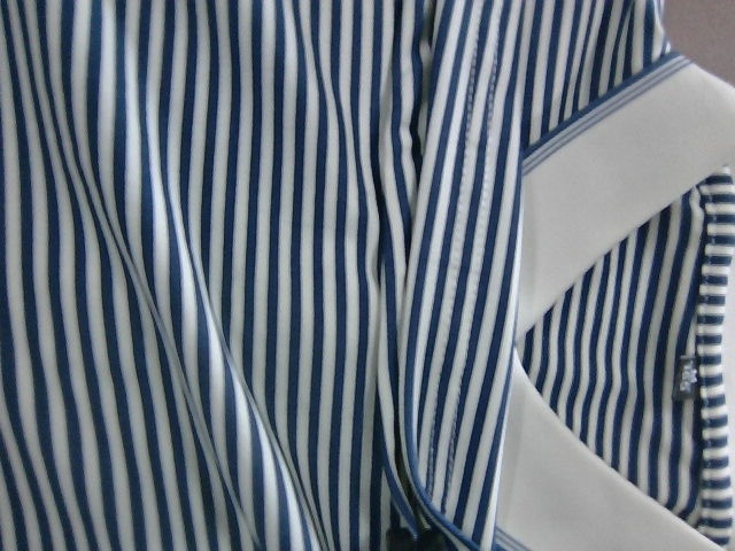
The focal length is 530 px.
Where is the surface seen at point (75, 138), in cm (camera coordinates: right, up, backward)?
(-7.1, 3.3, -12.8)

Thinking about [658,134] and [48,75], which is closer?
[48,75]

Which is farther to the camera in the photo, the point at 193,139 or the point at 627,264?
the point at 627,264

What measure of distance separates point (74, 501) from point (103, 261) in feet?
0.204

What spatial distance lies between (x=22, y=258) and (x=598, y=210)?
6.34 inches

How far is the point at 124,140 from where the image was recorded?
0.130 meters

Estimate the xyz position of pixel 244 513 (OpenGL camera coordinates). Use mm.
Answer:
(-34, -65, -143)

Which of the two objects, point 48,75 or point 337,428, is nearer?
point 48,75

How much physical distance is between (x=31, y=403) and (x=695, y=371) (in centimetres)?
19.4

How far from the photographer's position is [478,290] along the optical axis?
15.3cm

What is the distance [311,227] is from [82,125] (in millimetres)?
62

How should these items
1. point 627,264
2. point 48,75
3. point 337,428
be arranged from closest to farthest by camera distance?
1. point 48,75
2. point 337,428
3. point 627,264

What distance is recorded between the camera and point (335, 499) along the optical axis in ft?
0.499

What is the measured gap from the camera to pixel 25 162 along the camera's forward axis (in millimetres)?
131

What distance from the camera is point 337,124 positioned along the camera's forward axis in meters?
0.148

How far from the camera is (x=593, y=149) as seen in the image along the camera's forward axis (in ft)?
0.535

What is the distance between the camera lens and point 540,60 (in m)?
0.164

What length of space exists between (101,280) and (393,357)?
0.262 feet

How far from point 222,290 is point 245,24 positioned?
71mm

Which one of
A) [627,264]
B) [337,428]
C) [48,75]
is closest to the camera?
[48,75]

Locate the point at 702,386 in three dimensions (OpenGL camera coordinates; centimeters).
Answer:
(10.8, -3.7, -17.2)

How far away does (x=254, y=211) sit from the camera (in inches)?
5.70

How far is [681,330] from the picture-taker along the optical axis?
0.570ft
